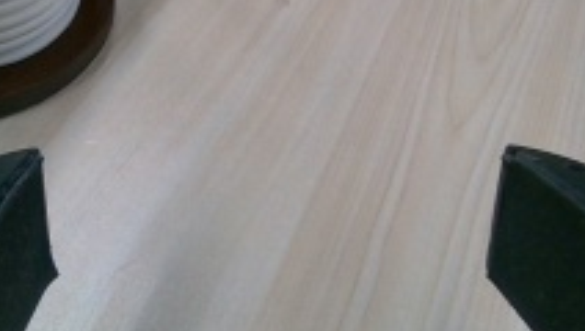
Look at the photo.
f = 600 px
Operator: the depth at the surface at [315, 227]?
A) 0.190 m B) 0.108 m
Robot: A) 0.190 m
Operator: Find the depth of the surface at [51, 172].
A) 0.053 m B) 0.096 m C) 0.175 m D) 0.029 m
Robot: C) 0.175 m
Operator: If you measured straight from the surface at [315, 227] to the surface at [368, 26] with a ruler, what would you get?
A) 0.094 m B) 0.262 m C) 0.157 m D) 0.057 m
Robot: A) 0.094 m
